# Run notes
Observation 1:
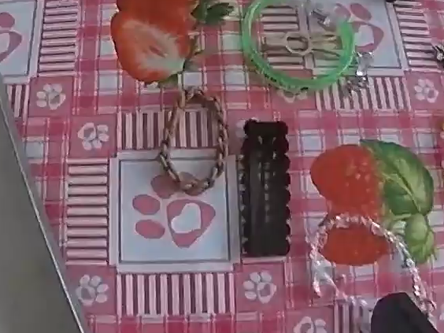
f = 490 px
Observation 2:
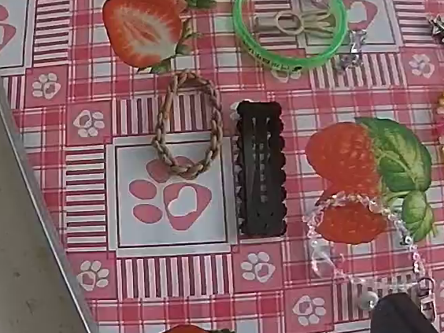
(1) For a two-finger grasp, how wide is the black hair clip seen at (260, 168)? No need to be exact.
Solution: 3 cm
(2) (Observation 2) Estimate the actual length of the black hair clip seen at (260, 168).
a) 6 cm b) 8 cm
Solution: b) 8 cm
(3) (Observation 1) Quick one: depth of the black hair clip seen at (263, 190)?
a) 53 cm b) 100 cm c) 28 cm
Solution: c) 28 cm
